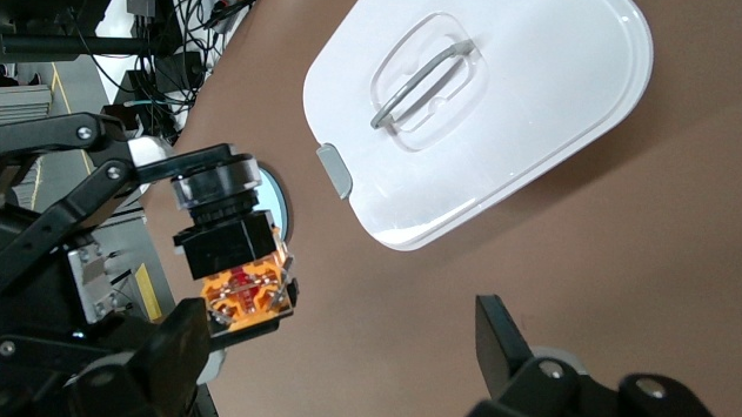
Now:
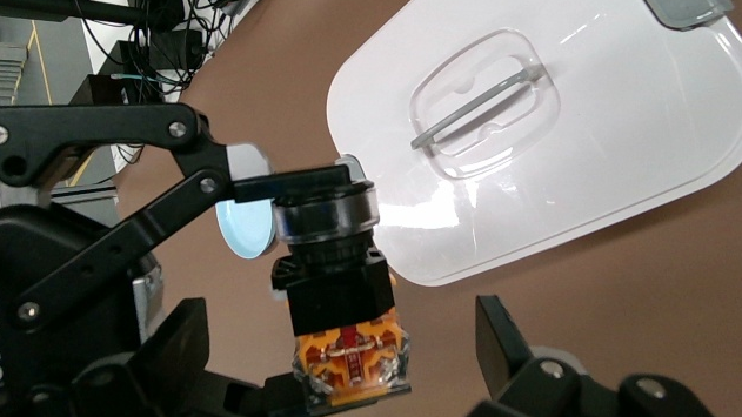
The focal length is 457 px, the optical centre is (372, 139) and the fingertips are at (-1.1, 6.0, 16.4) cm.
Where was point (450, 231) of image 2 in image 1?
[417, 199]
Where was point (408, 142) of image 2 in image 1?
[369, 123]
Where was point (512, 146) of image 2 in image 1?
[456, 114]
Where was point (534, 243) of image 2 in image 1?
[483, 199]
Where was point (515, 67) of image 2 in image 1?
[448, 44]
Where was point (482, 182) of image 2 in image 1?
[436, 150]
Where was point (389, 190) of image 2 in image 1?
[364, 169]
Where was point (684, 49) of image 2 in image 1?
[578, 9]
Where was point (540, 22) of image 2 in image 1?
[464, 2]
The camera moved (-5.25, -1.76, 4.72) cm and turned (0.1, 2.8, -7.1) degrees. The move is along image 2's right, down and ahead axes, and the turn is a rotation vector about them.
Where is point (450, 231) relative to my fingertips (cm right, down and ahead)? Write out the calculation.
In image 1: (417, 199)
Lens distortion: small
Without the rotation = (417, 199) rotated by (-0.1, -2.8, 7.1) degrees = (387, 203)
Shift in x = 387 − 450 = -63 px
Pixels from centre = 387 − 372 = 15 px
Depth = (focal length × move right − pixels from centre × move ahead) ÷ shift = (457 × (-5.25) − 15 × 4.72) ÷ (-63) = (-2399.25 − 70.8) ÷ (-63) = -2470.05 ÷ (-63) = 39.2 cm
Right of the camera ≈ 6.8 cm
Down from the camera ≈ 8.0 cm
Offset = (right, down, depth) − fingertips = (6.8, 8.0, 39.2) − (-1.1, 6.0, 16.4) = (7.9, 2.0, 22.8) cm
Between the fingers? no
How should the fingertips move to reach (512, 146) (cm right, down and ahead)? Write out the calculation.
In image 1: (456, 114)
Lens distortion: small
Without the rotation = (456, 114) rotated by (-0.1, -2.8, 7.1) degrees = (436, 124)
Shift in x = 436 − 512 = -76 px
Pixels from centre = 436 − 372 = 64 px
Depth = (focal length × move right − pixels from centre × move ahead) ÷ shift = (457 × (-5.25) − 64 × 4.72) ÷ (-76) = (-2399.25 − 302.08) ÷ (-76) = -2701.33 ÷ (-76) = 35.5 cm
Right of the camera = (x − centre x) × depth ÷ focal length = (512 − 372) × 35.5 ÷ 457 = 10.9 cm
Down from the camera = (y − centre y) × depth ÷ focal length = (146 − 139) × 35.5 ÷ 457 = 0.5 cm
Offset = (right, down, depth) − fingertips = (10.9, 0.5, 35.5) − (-1.1, 6.0, 16.4) = (12.0, -5.5, 19.1) cm
Between the fingers? no
